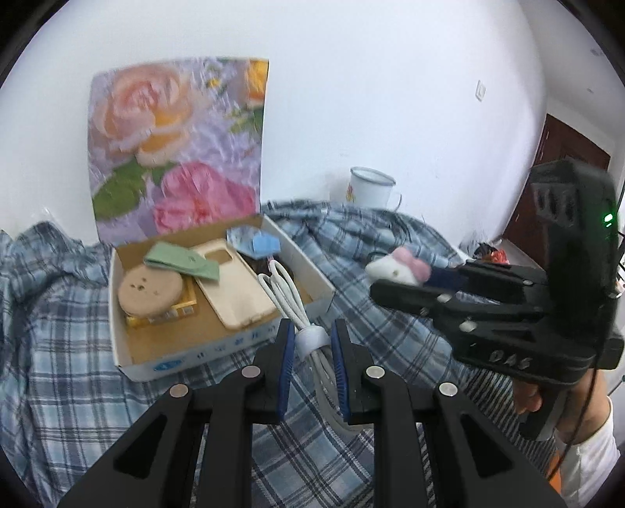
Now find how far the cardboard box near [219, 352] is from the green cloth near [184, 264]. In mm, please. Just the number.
116

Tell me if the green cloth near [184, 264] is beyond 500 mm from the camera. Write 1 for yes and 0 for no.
0

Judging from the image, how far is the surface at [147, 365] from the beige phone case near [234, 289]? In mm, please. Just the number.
147

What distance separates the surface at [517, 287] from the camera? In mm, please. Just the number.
125

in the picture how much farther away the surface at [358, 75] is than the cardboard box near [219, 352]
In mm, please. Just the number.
208

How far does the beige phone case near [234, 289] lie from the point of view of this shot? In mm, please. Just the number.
285

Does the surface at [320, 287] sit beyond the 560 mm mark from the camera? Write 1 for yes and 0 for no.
0

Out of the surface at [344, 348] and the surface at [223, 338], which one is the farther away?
surface at [223, 338]

